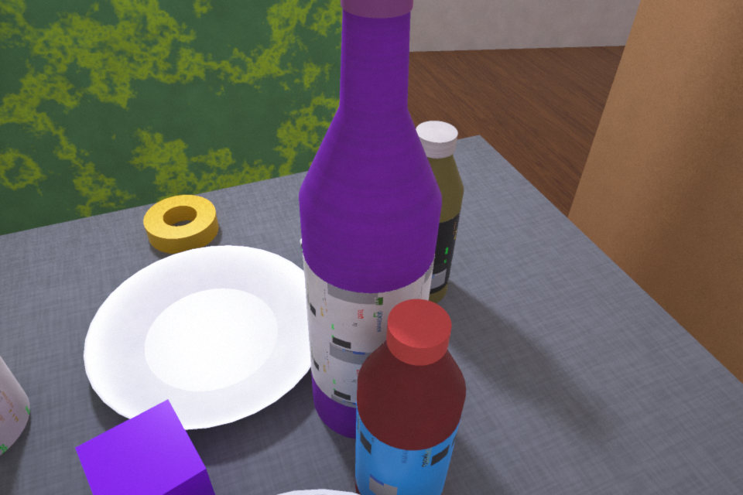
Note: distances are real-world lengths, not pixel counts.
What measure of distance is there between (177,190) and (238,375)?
1.959 ft

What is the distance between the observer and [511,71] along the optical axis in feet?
9.007

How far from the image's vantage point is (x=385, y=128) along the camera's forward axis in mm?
255

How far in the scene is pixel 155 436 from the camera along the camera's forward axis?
0.334 meters

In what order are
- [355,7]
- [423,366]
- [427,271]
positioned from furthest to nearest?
[427,271] > [423,366] > [355,7]

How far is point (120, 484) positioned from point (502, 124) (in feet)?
7.396

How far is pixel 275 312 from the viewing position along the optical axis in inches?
18.72

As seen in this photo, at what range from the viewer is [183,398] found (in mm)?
407

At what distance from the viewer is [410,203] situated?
0.272 m

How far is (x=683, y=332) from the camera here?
47.8 centimetres

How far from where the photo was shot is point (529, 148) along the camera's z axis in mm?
2226

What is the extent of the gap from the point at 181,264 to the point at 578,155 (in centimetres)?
199.9

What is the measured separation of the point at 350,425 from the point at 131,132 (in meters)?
0.653

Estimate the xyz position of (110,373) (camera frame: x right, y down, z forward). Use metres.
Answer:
(-0.192, 0.093, 0.414)

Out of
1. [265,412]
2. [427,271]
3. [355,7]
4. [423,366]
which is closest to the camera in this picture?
[355,7]

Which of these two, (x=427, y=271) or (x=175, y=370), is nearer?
(x=427, y=271)

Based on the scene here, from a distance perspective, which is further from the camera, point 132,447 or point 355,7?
point 132,447

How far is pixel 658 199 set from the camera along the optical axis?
1396 millimetres

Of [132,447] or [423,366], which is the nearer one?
[423,366]

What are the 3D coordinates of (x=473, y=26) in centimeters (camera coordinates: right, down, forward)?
(51.2, -111.3, 284.1)

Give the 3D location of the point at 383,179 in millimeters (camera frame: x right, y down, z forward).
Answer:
(6, -32, 262)

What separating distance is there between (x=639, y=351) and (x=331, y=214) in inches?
12.62

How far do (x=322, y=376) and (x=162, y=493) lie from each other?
0.369 ft
